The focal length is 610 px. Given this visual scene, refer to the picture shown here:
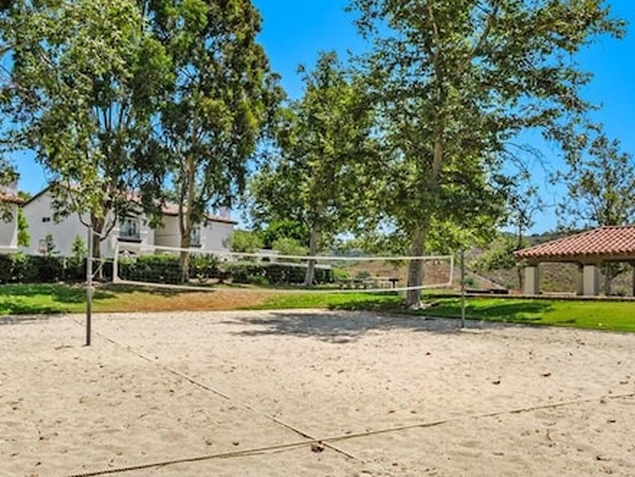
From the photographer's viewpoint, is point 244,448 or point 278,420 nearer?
point 244,448

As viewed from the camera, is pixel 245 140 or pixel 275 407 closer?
pixel 275 407

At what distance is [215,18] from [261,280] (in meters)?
14.1

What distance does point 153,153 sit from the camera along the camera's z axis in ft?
82.5

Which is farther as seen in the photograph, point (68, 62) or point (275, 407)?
point (68, 62)

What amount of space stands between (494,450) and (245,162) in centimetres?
2465

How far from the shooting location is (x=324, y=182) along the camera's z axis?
1915cm

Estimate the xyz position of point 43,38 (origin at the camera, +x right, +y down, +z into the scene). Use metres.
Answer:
(-7.61, -5.57, 17.13)

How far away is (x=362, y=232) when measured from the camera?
21687mm

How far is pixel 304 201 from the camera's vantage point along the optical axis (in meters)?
32.5

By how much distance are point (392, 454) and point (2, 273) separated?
23.0 m

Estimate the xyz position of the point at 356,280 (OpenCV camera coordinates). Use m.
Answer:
(2.10, 2.25, 32.95)

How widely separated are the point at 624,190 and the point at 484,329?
19243mm

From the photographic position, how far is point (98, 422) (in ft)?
16.8

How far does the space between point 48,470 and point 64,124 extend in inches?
619

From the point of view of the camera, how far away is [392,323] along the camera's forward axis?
1529 cm

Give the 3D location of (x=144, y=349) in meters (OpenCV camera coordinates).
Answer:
(-2.79, 1.79, 9.92)

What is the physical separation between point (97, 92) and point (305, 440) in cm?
2164

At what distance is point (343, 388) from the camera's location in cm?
675

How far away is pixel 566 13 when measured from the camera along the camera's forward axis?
1640 centimetres

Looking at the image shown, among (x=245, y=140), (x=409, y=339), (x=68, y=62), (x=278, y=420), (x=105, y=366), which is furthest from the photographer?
(x=245, y=140)

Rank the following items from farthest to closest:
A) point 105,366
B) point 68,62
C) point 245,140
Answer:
point 245,140, point 68,62, point 105,366

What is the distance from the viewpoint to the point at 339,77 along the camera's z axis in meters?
20.4
